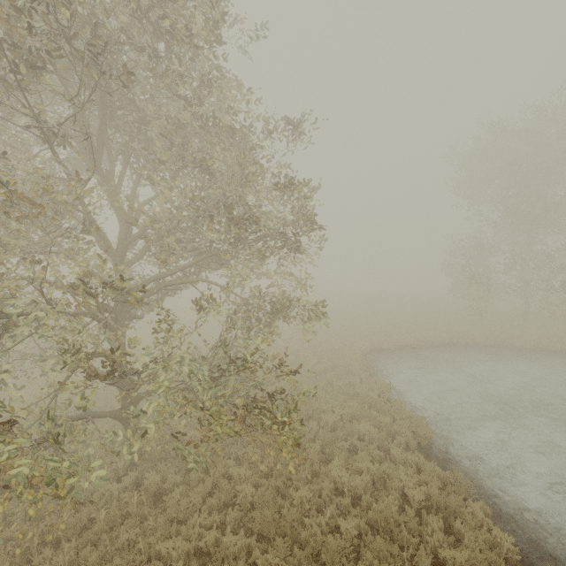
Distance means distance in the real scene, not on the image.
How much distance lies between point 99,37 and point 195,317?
85.6ft

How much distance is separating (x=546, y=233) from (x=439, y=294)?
23690mm

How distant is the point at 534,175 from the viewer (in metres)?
22.1

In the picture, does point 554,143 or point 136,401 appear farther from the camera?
point 554,143

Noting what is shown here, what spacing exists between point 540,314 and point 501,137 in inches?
628

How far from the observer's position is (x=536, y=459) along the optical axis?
366 inches

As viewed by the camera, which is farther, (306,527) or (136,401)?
(136,401)

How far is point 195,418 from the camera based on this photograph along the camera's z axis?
36.0 feet

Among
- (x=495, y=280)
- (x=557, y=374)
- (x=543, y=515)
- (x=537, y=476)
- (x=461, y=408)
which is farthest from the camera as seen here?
(x=495, y=280)

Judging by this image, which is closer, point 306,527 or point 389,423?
point 306,527

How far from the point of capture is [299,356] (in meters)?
17.3

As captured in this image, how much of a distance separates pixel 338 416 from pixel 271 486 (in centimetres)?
435

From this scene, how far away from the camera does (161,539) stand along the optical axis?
20.1 feet

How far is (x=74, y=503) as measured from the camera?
4441 millimetres

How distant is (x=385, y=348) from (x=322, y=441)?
11941 mm

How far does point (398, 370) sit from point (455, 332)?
29.0 ft

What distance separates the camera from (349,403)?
1181cm

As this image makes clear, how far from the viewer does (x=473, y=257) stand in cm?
2672

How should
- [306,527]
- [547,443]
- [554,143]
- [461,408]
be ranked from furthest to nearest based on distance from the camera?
[554,143] > [461,408] > [547,443] > [306,527]

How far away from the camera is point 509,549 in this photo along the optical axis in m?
6.16

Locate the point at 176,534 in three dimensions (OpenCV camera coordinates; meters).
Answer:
(-2.42, 5.72, 6.43)

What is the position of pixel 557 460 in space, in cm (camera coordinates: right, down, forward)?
(898, 580, 925)

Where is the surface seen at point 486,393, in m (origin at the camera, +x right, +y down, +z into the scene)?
(9.75, 5.27, 13.54)
